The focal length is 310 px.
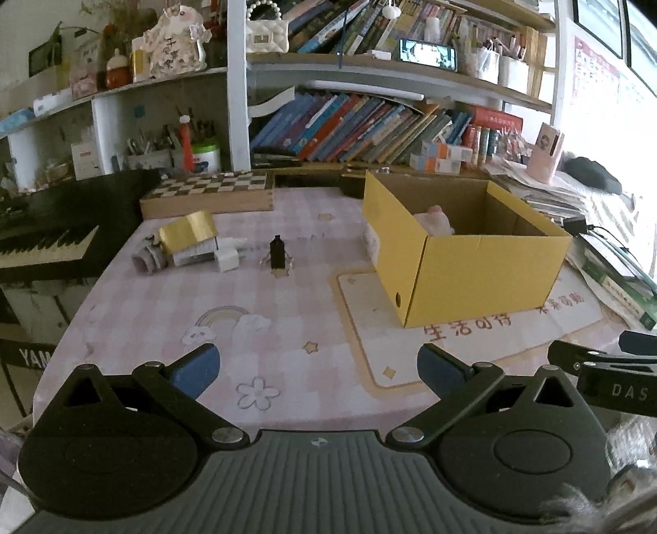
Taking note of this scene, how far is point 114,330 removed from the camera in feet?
0.997

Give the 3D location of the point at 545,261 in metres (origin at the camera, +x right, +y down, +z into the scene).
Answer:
(0.283, -0.015, 0.303)

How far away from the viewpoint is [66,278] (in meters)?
0.423

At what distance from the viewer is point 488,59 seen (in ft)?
1.810

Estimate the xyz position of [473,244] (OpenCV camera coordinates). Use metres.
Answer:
(0.152, -0.028, 0.271)

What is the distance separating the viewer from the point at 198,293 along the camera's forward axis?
0.371 m

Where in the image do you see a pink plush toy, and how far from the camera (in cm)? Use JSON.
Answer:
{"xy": [435, 220], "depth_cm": 39.4}

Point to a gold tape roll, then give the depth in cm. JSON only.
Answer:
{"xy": [189, 228], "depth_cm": 39.4}

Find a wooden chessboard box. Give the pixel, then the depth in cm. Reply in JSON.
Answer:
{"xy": [205, 193], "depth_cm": 54.9}

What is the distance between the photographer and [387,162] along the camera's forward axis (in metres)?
0.781

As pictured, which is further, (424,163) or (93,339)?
(424,163)

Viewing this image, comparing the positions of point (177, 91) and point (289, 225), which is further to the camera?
point (177, 91)

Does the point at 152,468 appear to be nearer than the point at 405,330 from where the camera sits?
Yes

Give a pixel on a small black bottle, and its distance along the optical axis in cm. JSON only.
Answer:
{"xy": [277, 253], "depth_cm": 40.4}

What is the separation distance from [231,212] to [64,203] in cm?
45.3

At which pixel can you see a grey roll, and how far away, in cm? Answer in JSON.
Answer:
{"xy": [146, 259], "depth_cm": 38.0}

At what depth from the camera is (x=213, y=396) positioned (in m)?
0.249

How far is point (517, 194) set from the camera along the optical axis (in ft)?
2.036

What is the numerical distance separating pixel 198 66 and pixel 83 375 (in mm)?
670

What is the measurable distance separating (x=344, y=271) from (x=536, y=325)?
277 millimetres

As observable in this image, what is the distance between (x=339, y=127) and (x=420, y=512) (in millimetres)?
792

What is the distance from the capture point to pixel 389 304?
1.184ft

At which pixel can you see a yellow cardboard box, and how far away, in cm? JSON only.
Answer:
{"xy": [485, 271], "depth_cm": 29.5}
